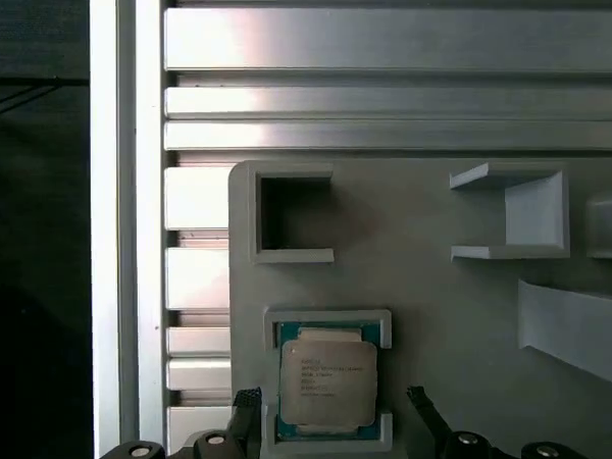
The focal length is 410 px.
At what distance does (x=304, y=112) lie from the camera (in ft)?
0.671

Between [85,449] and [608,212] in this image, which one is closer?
[608,212]

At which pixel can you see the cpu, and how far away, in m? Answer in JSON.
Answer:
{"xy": [326, 384], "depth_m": 0.179}

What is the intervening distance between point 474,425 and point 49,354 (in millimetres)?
1150

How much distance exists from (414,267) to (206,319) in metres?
0.107

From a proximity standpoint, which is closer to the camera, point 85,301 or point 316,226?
point 316,226

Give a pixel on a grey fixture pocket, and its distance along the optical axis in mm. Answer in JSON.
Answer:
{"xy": [383, 325], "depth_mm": 183}

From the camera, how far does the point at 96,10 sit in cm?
20.2

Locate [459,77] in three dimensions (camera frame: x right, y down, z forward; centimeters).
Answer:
(7.8, -7.8, 20.6)

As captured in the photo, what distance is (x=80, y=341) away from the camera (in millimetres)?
1038

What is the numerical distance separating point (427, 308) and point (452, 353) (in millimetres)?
25

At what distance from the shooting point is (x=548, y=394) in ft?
0.645

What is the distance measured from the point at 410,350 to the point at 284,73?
0.495 feet

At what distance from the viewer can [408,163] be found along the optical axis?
198 mm

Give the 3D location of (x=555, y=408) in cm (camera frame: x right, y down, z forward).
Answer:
(12.4, 8.9, 19.7)

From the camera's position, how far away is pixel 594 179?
20.0cm

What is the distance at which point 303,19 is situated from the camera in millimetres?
204

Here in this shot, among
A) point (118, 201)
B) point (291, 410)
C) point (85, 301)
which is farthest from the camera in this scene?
point (85, 301)

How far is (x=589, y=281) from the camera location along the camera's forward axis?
0.198m
